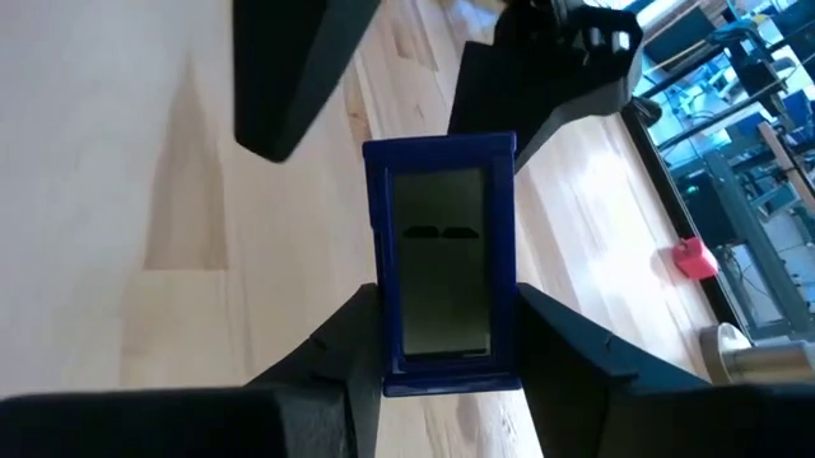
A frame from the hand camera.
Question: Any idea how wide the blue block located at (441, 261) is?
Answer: about 33mm

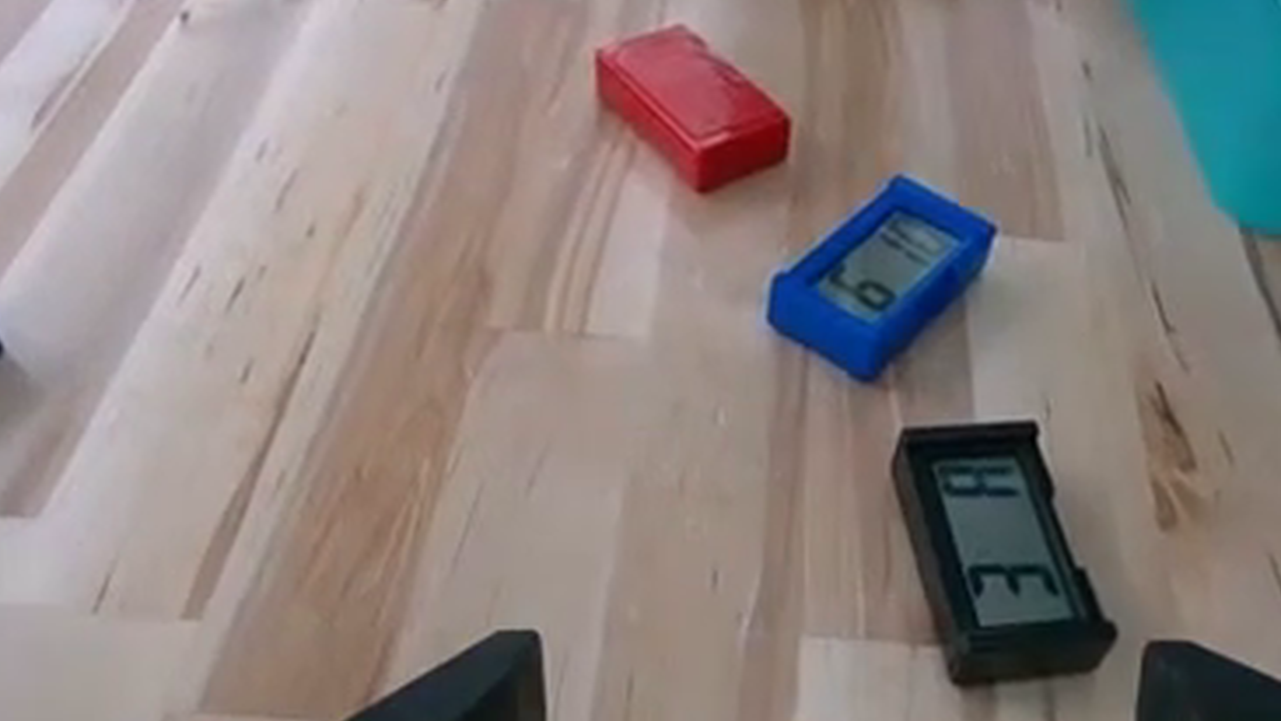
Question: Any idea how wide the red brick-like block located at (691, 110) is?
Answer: about 37mm

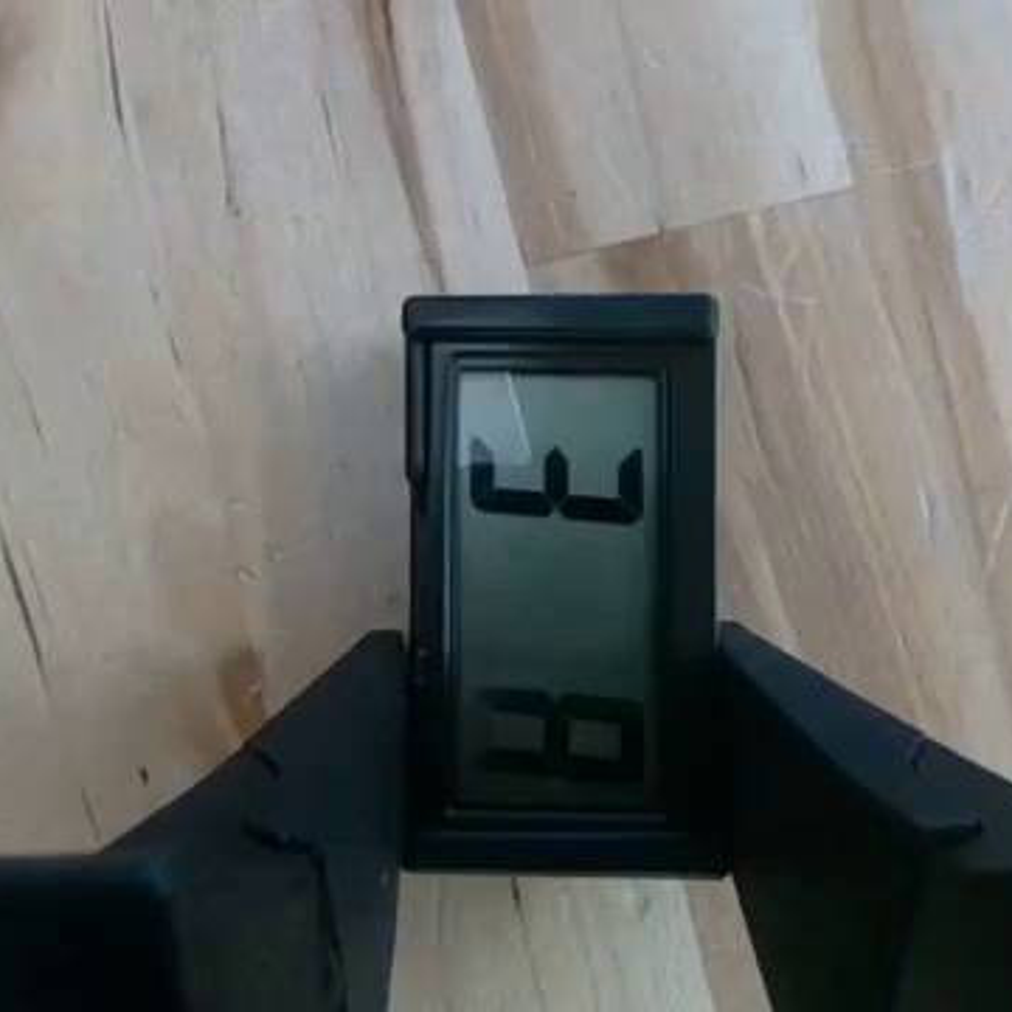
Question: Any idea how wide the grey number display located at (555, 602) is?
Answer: about 31mm

